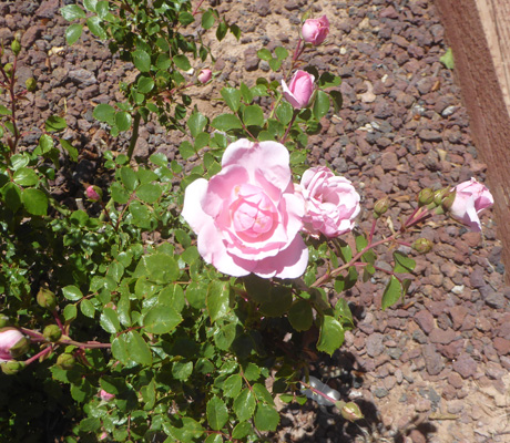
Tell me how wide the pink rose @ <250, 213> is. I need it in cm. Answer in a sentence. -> Measured across, the pink rose @ <250, 213> comes to 7.0 centimetres.
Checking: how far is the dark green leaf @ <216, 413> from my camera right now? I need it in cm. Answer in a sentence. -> The camera is separated from the dark green leaf @ <216, 413> by 46.1 centimetres.
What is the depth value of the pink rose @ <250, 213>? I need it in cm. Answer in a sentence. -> Looking through the camera, the pink rose @ <250, 213> is about 36.9 centimetres away.
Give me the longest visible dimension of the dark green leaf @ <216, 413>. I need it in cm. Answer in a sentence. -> End to end, the dark green leaf @ <216, 413> spans about 2.2 centimetres.
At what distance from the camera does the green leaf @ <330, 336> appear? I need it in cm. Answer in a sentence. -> The distance from the camera to the green leaf @ <330, 336> is 43.9 centimetres.
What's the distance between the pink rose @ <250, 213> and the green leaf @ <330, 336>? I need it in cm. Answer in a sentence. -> In the real scene, the pink rose @ <250, 213> and the green leaf @ <330, 336> are separated by 11.2 centimetres, point to point.
